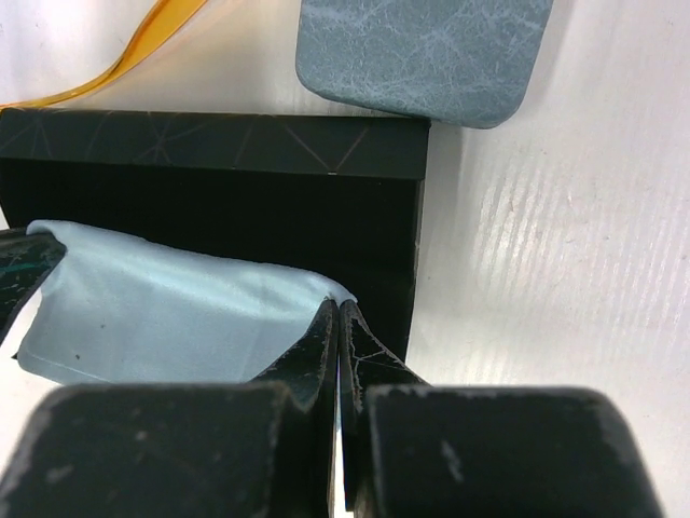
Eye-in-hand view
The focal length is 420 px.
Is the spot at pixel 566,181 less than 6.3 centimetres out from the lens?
No.
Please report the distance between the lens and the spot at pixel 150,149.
Approx. 14.1 centimetres.
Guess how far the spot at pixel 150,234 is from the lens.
Approx. 16.9 centimetres.
